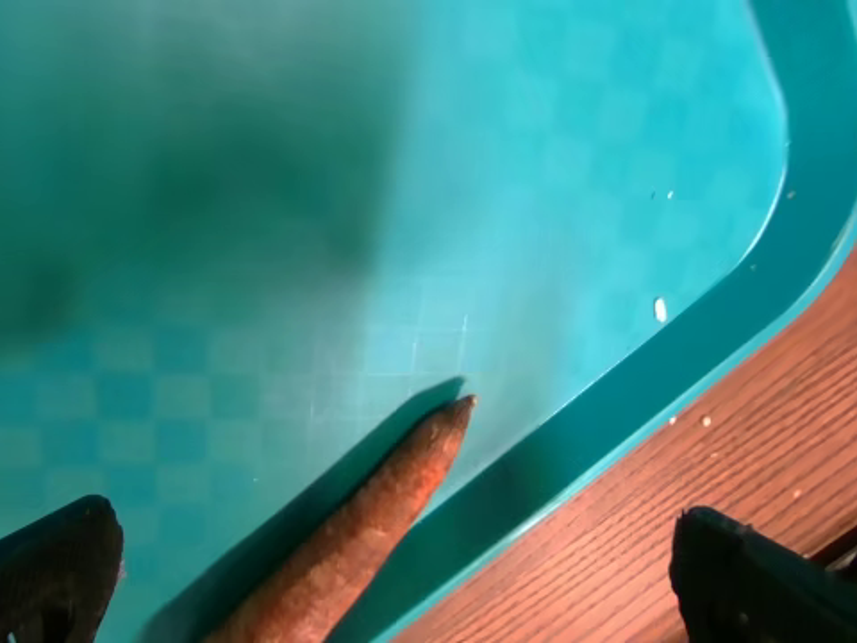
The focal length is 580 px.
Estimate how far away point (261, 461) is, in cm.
14.9
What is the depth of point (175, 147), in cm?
11.8
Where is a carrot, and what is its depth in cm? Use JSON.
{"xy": [299, 604], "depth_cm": 14.5}
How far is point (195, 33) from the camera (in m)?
0.112
